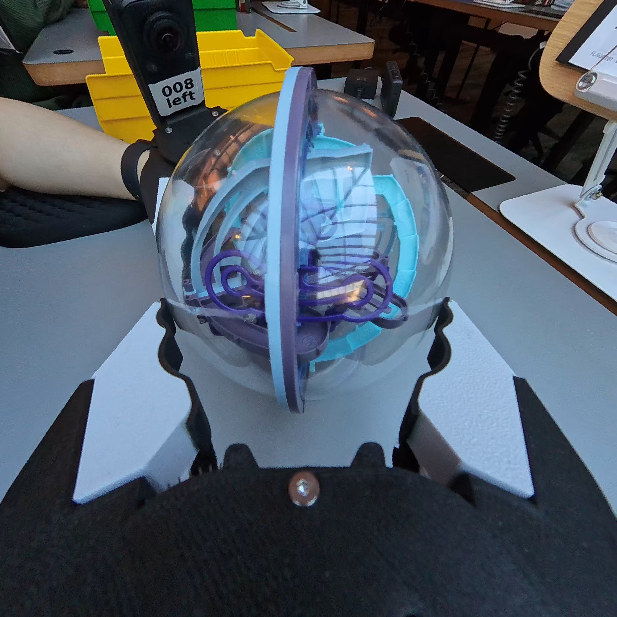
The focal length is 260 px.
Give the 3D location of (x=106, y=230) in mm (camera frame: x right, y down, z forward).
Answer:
(-245, -94, 314)

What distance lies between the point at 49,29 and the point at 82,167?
0.699m

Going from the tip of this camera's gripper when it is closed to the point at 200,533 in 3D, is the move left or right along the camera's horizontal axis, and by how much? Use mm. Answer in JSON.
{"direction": "left", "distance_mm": 17}

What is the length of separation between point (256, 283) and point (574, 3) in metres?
0.418

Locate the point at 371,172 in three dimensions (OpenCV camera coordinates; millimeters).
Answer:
(23, -50, 95)

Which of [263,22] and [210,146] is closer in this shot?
[210,146]

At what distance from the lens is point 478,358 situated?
85mm

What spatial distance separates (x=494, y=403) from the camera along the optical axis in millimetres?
71

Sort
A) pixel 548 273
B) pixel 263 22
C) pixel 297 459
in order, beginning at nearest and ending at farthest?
pixel 297 459
pixel 548 273
pixel 263 22

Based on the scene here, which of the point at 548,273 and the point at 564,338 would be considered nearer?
the point at 564,338

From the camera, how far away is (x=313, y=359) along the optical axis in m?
0.099

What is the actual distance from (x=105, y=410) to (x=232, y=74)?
1.579 ft

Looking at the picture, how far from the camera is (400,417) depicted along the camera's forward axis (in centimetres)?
20.0

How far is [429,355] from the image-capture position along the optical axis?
0.349 ft

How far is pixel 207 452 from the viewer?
183 millimetres

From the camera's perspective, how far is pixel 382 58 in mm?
2874

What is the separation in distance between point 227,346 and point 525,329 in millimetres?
280

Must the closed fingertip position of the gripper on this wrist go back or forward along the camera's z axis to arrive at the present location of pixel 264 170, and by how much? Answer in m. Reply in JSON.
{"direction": "back", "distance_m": 0.059}

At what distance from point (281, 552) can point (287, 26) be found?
1079 millimetres

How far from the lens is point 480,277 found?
28.5cm

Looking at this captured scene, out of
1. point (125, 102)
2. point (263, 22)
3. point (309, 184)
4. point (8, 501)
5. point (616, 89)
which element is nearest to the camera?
point (8, 501)

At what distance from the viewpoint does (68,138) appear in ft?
0.940

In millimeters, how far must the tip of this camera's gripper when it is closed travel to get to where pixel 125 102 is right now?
428

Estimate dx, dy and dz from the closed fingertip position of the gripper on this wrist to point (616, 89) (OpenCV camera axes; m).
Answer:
(0.255, -0.167, 0.060)

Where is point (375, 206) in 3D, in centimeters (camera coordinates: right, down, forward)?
(2.4, -3.7, 9.4)

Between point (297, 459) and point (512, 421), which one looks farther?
point (297, 459)

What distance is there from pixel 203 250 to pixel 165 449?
6.8 cm
